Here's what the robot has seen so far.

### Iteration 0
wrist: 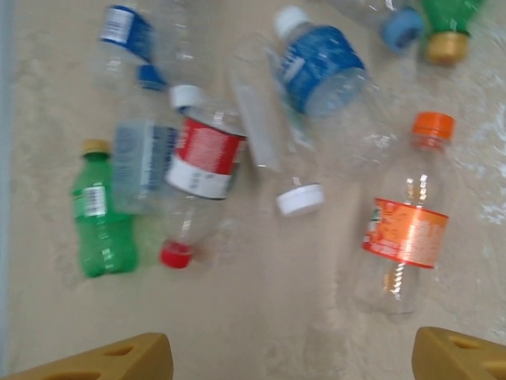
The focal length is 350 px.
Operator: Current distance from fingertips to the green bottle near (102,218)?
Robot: 14.0 inches
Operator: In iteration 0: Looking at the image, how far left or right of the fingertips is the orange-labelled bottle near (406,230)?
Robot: 3.3 inches to the right

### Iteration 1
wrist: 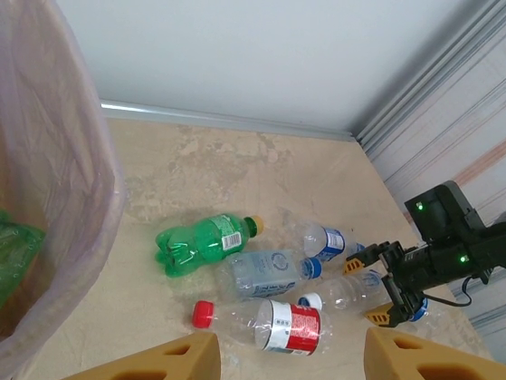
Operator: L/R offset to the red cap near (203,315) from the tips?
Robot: 3.9 inches to the left
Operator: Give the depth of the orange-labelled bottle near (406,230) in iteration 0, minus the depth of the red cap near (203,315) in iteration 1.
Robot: -6.2 inches
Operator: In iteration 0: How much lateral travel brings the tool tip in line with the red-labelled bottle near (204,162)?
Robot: 3.0 inches to the left
